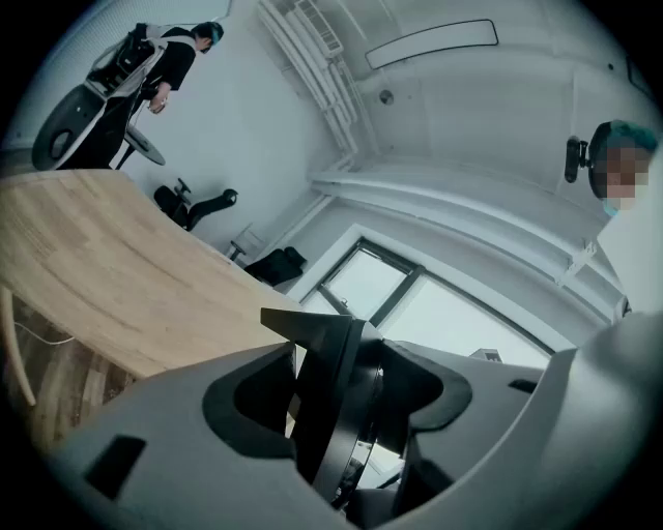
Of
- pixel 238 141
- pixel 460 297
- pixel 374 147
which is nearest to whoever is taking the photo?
pixel 460 297

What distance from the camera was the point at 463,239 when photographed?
1140 mm

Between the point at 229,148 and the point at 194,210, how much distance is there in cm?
88.9

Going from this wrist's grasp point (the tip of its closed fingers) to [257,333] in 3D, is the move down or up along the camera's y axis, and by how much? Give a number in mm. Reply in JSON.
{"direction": "down", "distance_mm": 182}

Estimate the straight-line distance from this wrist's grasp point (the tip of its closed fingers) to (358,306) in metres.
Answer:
1.632

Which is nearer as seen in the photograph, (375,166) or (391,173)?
(391,173)

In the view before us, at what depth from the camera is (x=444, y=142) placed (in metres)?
1.424

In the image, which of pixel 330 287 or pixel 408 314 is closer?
pixel 408 314

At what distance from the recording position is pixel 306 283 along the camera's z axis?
1.890 meters

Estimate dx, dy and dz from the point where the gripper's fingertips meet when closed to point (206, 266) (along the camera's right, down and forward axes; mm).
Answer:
(-535, -50, 430)

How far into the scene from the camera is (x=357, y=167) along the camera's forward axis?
2369 mm

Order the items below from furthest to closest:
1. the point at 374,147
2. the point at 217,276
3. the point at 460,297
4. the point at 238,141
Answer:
the point at 374,147 > the point at 238,141 > the point at 460,297 > the point at 217,276

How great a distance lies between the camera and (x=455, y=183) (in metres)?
1.379

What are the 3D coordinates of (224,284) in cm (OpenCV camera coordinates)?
(-45.1, 7.6, 56.0)

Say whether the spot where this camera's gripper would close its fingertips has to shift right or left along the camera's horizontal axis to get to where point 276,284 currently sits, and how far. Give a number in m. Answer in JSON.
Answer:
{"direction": "left", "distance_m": 0.653}

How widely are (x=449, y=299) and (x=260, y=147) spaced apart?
9.335 feet

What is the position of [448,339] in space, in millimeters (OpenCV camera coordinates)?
(981, 641, 1124)

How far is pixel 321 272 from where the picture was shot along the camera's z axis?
196.6 centimetres

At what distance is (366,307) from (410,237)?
857 mm

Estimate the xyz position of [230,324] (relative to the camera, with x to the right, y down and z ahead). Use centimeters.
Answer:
(-31.9, 18.0, 41.1)

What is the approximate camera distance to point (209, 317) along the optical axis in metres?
0.358

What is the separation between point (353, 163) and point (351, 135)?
456 mm

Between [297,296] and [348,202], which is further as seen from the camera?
[348,202]

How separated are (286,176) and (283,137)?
0.575 meters

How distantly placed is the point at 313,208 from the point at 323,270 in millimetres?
933

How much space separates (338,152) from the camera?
93.27 inches

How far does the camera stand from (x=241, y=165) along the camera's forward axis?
5.491 ft
